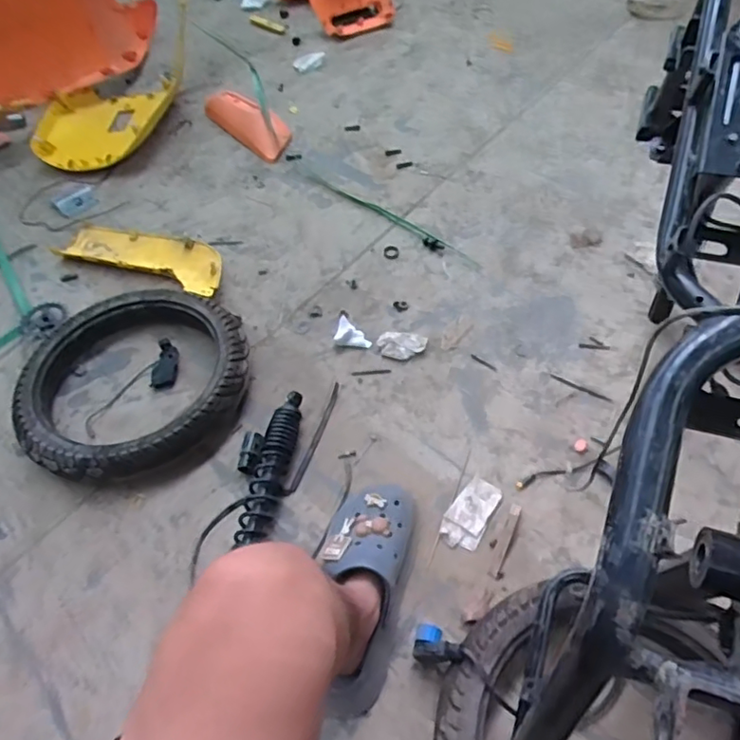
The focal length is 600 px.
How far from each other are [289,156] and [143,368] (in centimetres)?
62.6

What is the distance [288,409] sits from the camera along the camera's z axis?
904mm

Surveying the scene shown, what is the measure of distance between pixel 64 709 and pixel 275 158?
1084 mm

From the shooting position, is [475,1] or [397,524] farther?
[475,1]

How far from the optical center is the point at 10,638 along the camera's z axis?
0.739 meters

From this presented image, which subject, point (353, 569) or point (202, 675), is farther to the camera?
point (353, 569)

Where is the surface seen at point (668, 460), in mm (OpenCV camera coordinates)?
(174, 53, 353)

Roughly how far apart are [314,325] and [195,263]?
0.265 meters

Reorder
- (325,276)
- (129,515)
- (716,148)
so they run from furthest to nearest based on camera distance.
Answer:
1. (325,276)
2. (129,515)
3. (716,148)

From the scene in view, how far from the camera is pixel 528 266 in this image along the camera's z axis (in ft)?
3.592

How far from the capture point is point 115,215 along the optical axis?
1227mm

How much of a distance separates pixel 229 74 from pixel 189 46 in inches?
4.51

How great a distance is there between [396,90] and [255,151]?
15.67 inches

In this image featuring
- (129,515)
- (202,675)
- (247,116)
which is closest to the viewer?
(202,675)

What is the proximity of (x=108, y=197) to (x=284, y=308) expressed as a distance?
1.677 ft

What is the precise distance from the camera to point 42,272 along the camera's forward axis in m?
1.136

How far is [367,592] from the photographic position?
2.225ft

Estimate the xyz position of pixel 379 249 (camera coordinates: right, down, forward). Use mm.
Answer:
(19, -231, 1153)

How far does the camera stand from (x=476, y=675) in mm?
646

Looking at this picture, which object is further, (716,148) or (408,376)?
(408,376)

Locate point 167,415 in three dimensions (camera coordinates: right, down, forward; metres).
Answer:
(-0.318, 0.071, 0.948)

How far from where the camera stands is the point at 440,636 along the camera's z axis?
2.290 feet

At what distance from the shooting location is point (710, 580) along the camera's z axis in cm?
36.0
